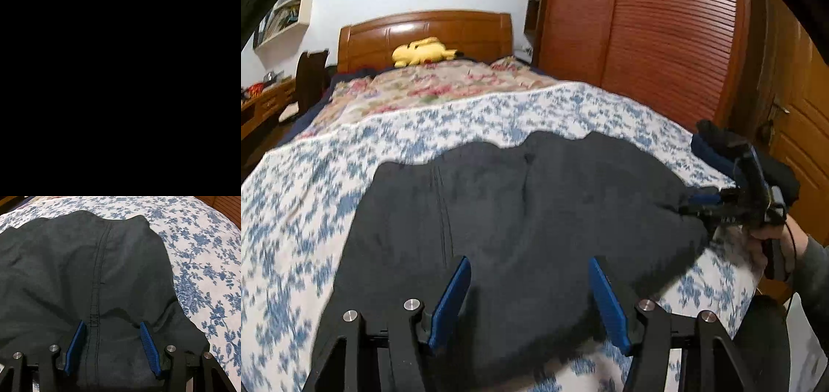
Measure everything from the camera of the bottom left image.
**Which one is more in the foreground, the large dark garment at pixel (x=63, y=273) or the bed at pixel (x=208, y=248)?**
I'd say the large dark garment.

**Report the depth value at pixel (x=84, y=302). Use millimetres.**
154 mm.

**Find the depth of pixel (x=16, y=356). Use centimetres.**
I'd estimate 5.9 cm.

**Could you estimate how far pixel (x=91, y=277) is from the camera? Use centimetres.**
Estimated at 17.3 cm.

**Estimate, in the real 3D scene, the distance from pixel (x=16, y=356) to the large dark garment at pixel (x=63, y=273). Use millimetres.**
Straight line: 133 mm.

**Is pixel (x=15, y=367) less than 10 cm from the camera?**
Yes

